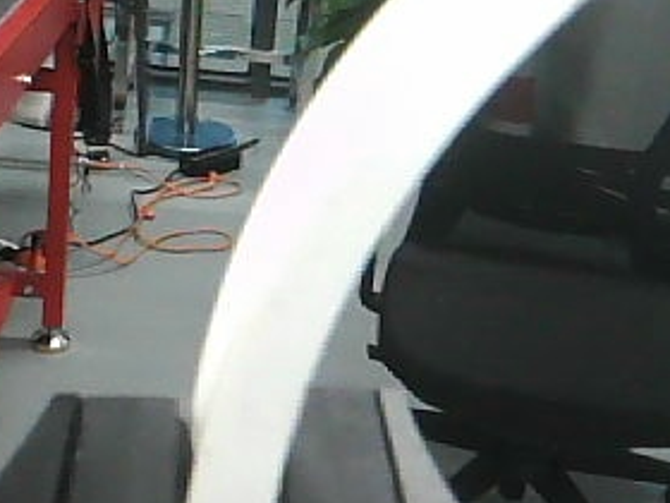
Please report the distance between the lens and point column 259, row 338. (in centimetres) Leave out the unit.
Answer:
8.4
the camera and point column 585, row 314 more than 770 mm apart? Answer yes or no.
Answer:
yes
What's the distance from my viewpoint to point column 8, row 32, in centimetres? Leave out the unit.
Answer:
154.8
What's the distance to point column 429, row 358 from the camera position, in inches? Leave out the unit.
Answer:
64.9
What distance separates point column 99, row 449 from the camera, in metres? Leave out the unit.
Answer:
0.096
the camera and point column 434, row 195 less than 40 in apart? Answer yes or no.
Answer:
no
